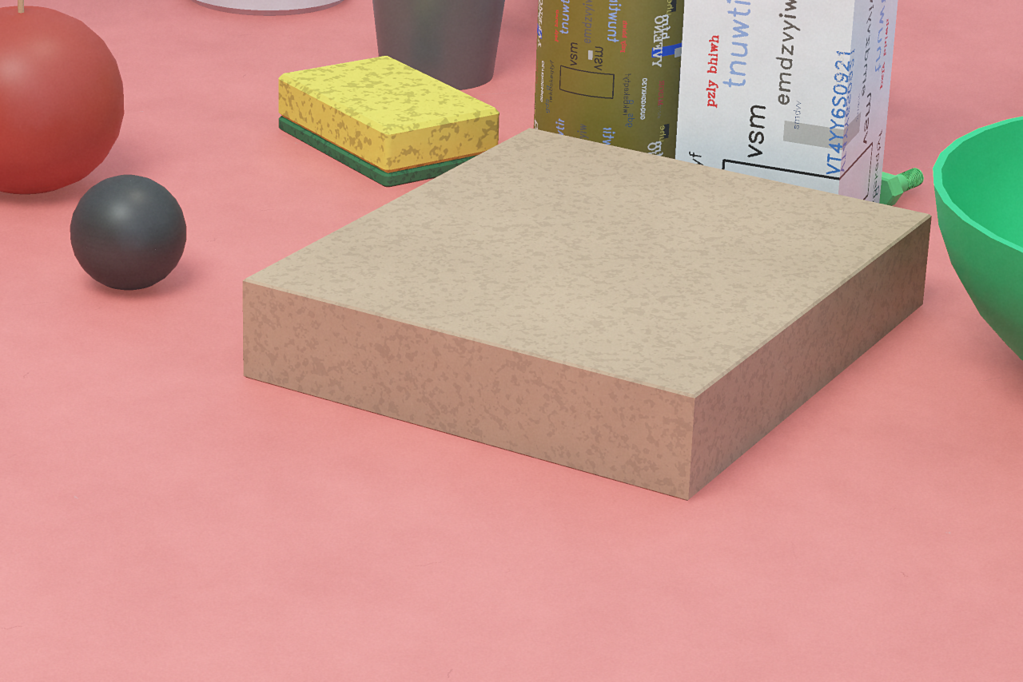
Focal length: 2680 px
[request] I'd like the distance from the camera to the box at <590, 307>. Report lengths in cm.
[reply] 89.9
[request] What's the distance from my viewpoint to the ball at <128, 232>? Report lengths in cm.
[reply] 97.0
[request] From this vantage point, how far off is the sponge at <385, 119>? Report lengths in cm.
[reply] 110.9
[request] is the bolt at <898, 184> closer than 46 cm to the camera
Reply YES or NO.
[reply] NO
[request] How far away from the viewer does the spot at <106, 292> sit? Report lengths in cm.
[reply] 99.4
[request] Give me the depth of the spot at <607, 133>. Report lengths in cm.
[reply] 107.9
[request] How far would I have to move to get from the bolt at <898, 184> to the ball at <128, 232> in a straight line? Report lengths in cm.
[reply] 32.7
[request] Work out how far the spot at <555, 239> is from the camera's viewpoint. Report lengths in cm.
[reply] 95.5
